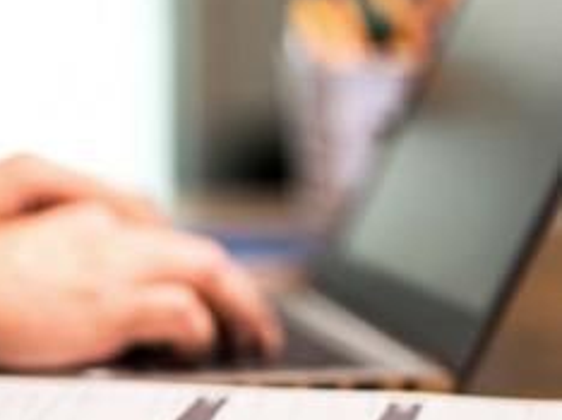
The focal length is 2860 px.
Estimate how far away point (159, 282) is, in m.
1.25
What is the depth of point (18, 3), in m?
2.34
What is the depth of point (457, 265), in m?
1.33
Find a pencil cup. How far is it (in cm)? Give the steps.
Pixel: (335, 126)
Edges: (313, 229), (351, 63)
Apparent size = sqrt((351 - 313)^2 + (229 - 63)^2) = 170 px
Physical size ≈ 11.1 cm
Depth = focal length * physical size / apparent size = 2860 * 11.1 / 170 = 186.7 cm
